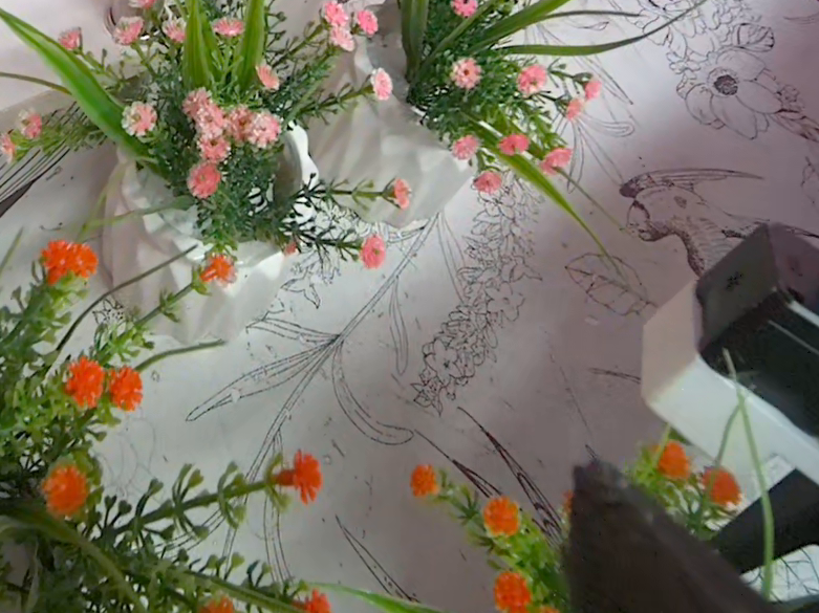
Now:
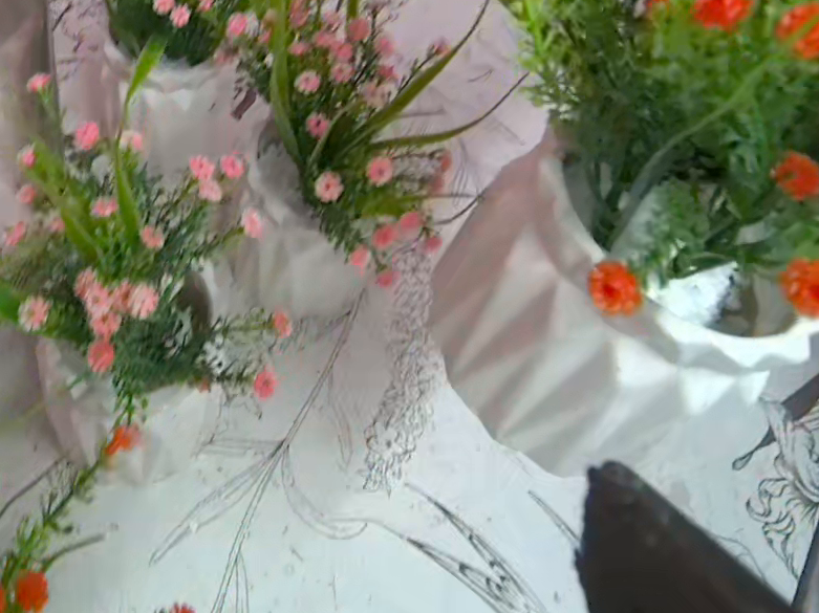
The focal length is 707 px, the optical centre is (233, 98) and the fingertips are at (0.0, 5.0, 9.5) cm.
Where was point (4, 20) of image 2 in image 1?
out of view
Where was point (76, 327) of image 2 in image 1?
[174, 150]
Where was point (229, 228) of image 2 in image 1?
[356, 85]
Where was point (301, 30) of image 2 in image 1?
out of view
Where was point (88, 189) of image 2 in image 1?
[209, 9]
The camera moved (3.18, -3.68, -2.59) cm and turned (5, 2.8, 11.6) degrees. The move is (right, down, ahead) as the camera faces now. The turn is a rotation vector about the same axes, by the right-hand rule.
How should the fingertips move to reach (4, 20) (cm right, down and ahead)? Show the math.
Match in image 1: out of view, so can't triangulate
Estimated depth ≈ 29.3 cm
Right of the camera ≈ -9.5 cm
Down from the camera ≈ -3.0 cm
From the fingertips = (right, down, depth) - fingertips = (-9.5, -3.0, 29.3) - (0.0, 5.0, 9.5) = (-9.5, -8.0, 19.8) cm
Is that point where the fingertips would close? no
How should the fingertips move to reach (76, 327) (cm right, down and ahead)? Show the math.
Match in image 1: (174, 150)
Lens distortion: small, but non-square pixels can throw off triangulation
Estimated depth ≈ 25.9 cm
Right of the camera ≈ -5.8 cm
Down from the camera ≈ 7.9 cm
From the fingertips = (right, down, depth) - fingertips = (-5.8, 7.9, 25.9) - (0.0, 5.0, 9.5) = (-5.8, 2.9, 16.4) cm
Is that point where the fingertips would close? no
